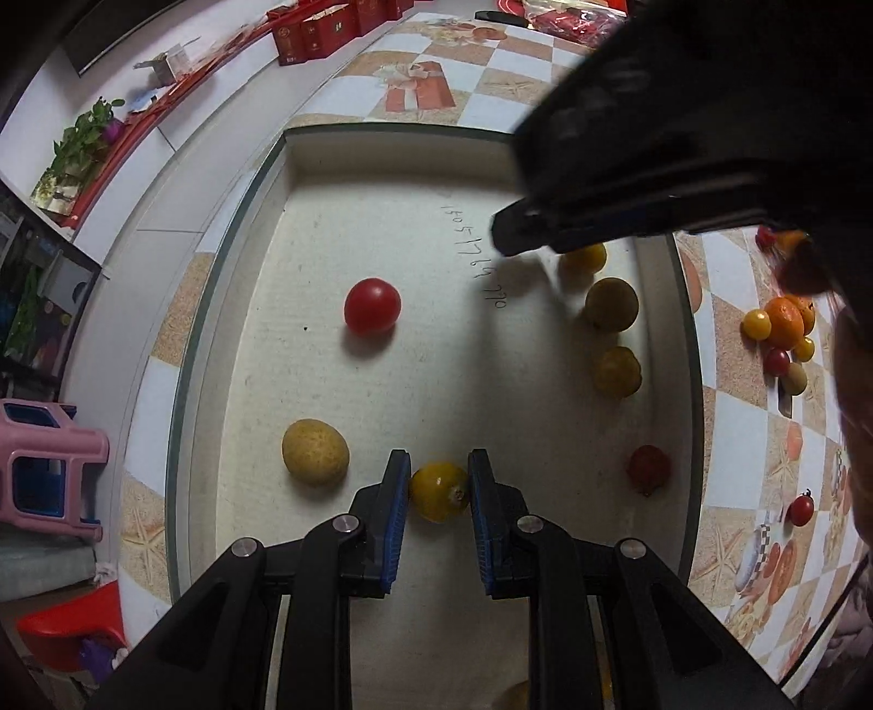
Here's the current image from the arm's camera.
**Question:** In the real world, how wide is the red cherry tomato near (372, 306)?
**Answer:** 22mm, roughly.

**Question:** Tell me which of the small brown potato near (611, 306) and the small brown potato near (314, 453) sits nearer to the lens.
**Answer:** The small brown potato near (314, 453), I think.

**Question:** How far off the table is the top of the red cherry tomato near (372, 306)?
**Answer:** Its top is 20mm up.

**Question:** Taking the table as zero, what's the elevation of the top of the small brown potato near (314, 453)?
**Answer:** Its top is 20mm up.

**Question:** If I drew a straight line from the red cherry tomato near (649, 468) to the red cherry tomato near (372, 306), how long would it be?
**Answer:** Around 132mm.

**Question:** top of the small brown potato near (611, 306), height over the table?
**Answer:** It reaches 22mm.

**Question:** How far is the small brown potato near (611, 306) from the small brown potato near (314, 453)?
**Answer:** Somewhere around 132mm.

